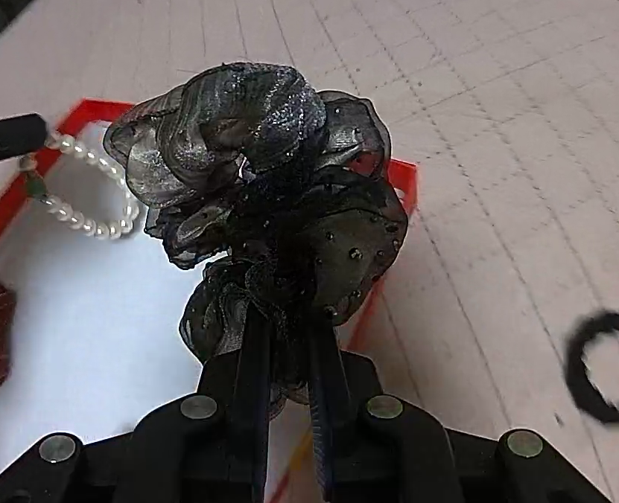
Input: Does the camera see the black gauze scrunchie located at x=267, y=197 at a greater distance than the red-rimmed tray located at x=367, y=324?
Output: No.
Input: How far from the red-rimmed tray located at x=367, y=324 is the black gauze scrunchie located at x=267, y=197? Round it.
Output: roughly 11 cm
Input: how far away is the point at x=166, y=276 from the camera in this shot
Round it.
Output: 23 cm from the camera.
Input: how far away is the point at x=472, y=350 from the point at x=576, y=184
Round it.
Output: Just about 11 cm.
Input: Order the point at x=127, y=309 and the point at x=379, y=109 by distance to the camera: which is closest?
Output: The point at x=127, y=309 is closer.
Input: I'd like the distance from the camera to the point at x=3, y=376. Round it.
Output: Roughly 21 cm from the viewpoint.
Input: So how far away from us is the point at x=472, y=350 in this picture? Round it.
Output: It's 19 cm away.
